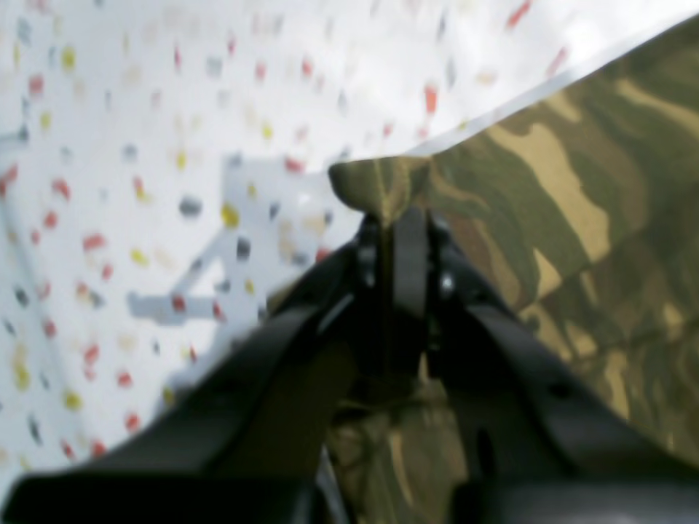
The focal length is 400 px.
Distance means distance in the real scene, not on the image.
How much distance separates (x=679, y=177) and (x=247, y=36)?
25.0 cm

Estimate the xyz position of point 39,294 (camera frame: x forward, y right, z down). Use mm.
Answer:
(258, -181, 19)

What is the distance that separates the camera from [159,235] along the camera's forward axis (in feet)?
0.806

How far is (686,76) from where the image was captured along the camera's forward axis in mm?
192

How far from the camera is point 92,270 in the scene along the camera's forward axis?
0.253 meters

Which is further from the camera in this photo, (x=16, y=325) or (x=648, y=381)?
(x=16, y=325)

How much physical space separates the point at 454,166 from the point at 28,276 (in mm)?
258

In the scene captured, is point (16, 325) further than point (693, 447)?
Yes

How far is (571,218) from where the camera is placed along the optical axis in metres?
0.192

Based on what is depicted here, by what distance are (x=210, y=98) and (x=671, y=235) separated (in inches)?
10.50

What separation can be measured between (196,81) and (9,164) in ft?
0.400

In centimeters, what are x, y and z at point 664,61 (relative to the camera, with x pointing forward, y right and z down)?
(19.6, 17.3, -11.1)

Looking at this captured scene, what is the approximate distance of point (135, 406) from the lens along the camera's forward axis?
0.248 metres

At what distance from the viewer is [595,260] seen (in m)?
0.190

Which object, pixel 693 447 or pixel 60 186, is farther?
pixel 60 186

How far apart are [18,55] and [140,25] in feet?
0.246

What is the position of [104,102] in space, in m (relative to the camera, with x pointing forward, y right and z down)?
(0.251, -0.141, -0.093)

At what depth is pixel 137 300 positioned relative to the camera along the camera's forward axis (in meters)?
0.248

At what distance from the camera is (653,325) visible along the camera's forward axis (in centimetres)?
19.0

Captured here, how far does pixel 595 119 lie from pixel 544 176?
1.72 inches

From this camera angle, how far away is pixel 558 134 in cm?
19.9
